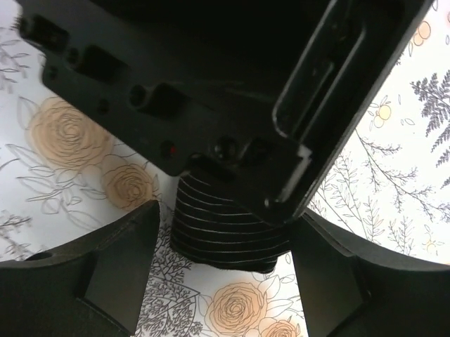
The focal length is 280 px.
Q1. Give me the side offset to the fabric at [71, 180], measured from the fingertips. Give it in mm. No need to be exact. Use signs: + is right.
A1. -82

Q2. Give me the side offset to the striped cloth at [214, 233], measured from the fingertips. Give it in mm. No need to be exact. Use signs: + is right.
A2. -4

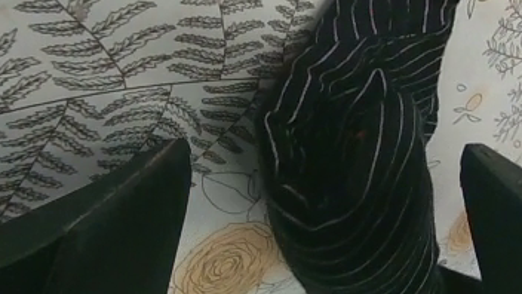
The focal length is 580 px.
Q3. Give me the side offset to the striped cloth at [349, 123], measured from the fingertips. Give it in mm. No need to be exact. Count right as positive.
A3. +6

